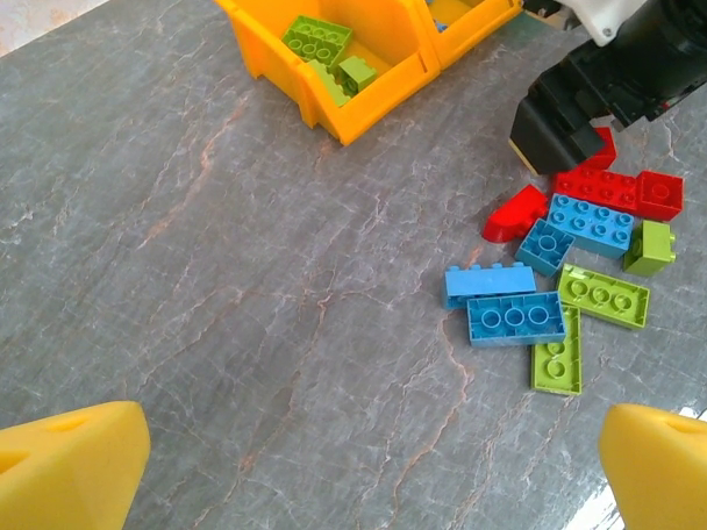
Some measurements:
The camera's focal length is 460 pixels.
[request] Keeping the red bricks at 616,191 still, would the gripper need to go left to be in line with it?
[reply] No.
[request] When the red bricks at 616,191 is moved to the orange-yellow bin at 361,108, is the motion up or down in the image?
[reply] up
[request] Taking the orange-yellow bin at 361,108 as the fixed target, in which direction, right or left, must the red bricks at 616,191 travel within the frame?
[reply] left
[request] So if the arm pushes the gripper 0.26 m forward, do the fingertips end up past the orange-yellow bin at 361,108 or not?
[reply] No.
